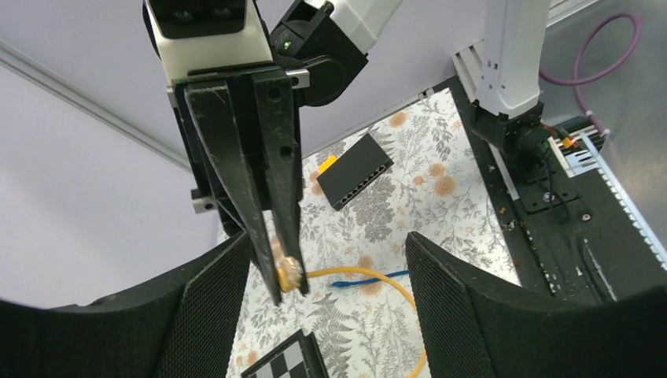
**I want to know how far the spot at pixel 358,293 is from the camera.
(a) 0.614 metres
(b) 0.320 metres
(c) 0.087 metres
(d) 0.166 metres**
a

**The spot at pixel 331,203 is less than 0.3 metres from camera, true?
(a) Yes
(b) No**
b

**How far is the spot at pixel 625,174 from where the picture was taken?
(a) 0.265 metres
(b) 0.153 metres
(c) 0.088 metres
(d) 0.459 metres**
d

**Next: the spot at pixel 85,132 or the spot at pixel 6,168, which is closer to the camera?
(a) the spot at pixel 85,132
(b) the spot at pixel 6,168**
b

**what is distance of the spot at pixel 424,164 to the camera
(a) 6.713 metres
(b) 3.098 metres
(c) 1.430 metres
(d) 0.660 metres**
d

**So how far away from us is the spot at pixel 389,283 in this picture?
(a) 0.359 metres
(b) 0.955 metres
(c) 0.585 metres
(d) 0.220 metres**
c

**Determine the distance from the spot at pixel 358,293 to the spot at pixel 6,168.
(a) 0.359 metres
(b) 0.679 metres**
b

